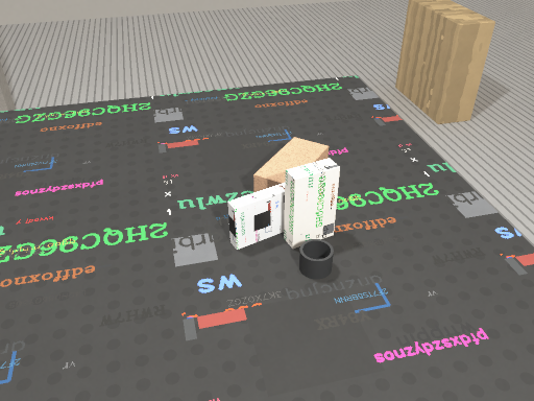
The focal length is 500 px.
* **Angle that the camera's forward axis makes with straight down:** 54°
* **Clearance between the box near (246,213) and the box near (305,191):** 0.4 inches
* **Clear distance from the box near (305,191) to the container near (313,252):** 0.8 inches
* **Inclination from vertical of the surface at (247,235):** 0°
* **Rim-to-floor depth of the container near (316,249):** 0.8 inches
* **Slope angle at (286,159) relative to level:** 0°
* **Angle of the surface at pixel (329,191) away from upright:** 0°
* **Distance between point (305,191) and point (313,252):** 2.7 inches
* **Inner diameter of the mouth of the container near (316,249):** 1.2 inches
